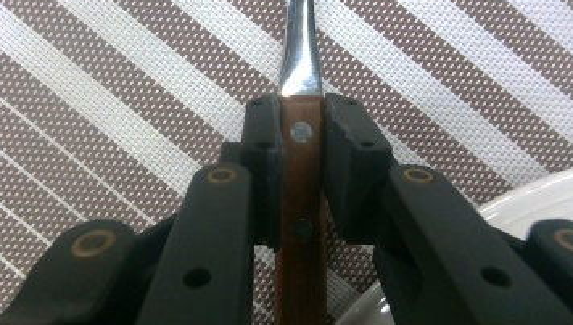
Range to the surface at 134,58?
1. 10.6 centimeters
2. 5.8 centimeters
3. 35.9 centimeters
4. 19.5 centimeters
1

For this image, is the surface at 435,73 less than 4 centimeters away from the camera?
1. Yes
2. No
2

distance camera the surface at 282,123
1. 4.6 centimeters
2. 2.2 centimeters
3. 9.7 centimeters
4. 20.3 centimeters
3

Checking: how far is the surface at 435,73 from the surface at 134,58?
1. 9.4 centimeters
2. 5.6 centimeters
1

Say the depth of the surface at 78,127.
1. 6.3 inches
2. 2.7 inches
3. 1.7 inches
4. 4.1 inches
4

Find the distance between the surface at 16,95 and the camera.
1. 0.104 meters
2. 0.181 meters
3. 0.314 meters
1

